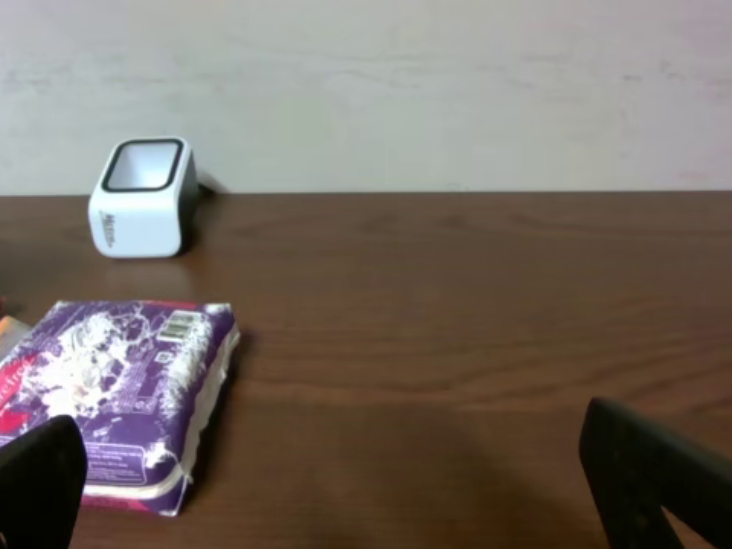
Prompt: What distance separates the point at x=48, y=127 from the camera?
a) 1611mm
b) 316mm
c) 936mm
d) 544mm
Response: d) 544mm

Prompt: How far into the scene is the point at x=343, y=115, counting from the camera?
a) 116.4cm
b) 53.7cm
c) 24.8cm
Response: b) 53.7cm

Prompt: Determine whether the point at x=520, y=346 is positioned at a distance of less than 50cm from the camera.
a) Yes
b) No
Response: a) Yes

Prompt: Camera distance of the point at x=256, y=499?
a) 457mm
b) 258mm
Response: b) 258mm

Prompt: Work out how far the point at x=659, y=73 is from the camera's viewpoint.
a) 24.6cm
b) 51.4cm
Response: b) 51.4cm

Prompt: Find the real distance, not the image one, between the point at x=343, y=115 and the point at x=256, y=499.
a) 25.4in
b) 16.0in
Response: b) 16.0in

